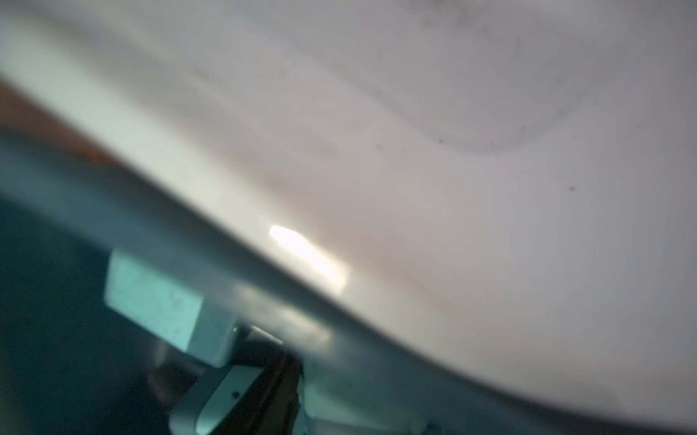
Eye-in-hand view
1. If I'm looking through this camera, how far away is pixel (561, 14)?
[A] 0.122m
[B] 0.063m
B
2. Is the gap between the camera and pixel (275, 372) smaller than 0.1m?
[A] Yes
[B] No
A
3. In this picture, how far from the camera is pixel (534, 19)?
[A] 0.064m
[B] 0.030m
A
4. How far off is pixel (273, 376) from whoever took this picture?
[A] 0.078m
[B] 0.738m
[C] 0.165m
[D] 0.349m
A
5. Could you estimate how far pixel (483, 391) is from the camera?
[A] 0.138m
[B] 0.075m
B
